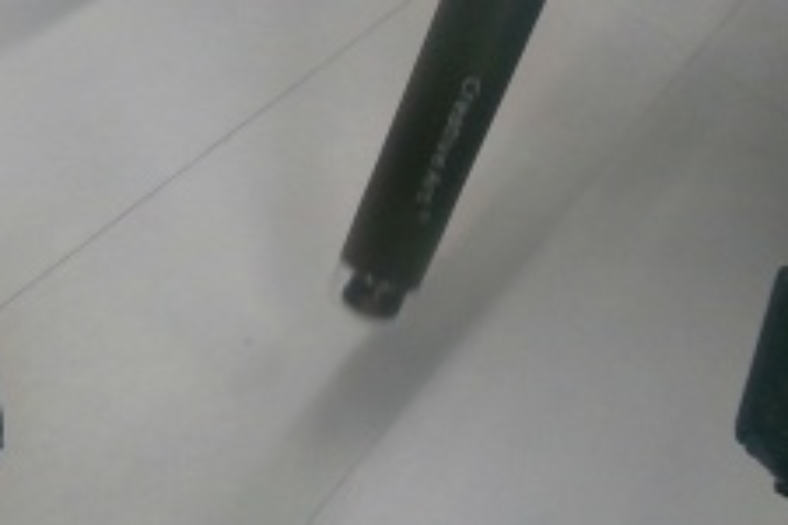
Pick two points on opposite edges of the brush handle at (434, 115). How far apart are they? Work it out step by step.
True size ≈ 1.8 cm
Edge pixels: (402, 102), (485, 138)
Size in pixels = sqrt((485 - 402)^2 + (138 - 102)^2) = 90 px
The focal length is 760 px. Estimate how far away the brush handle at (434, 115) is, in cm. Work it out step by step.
Depth = focal length * true size / size in pixels = 760 * 1.8 / 90 = 15.2 cm
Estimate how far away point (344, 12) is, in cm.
26.5
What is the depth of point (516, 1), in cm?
13.7
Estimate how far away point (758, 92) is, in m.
0.286
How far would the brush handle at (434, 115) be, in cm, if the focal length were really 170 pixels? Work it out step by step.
Depth = focal length * true size / size in pixels = 170 * 1.8 / 90 = 3.4 cm
